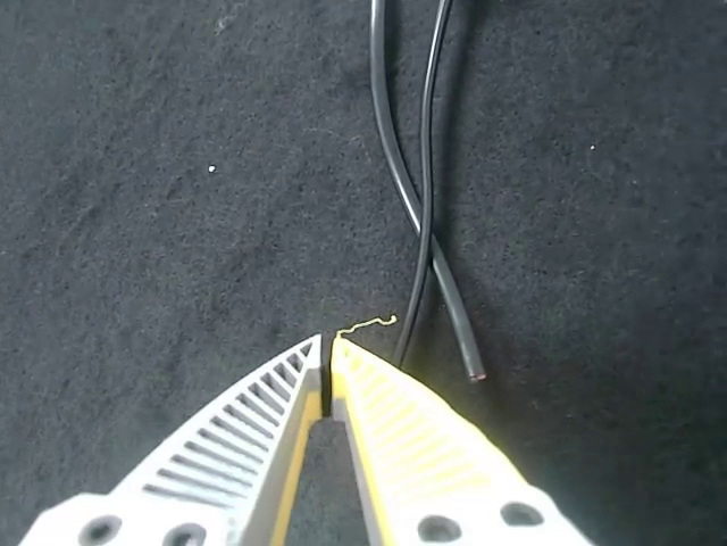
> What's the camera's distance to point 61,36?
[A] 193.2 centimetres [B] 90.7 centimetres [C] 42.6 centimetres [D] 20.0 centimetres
D
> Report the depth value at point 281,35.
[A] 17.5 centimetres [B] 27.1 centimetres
A
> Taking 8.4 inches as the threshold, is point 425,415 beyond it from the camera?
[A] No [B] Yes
A
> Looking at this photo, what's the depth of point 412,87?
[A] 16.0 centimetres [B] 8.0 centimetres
A
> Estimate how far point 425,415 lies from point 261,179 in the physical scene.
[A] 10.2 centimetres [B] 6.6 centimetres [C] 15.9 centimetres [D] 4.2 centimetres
A
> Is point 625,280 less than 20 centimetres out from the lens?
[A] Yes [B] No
A
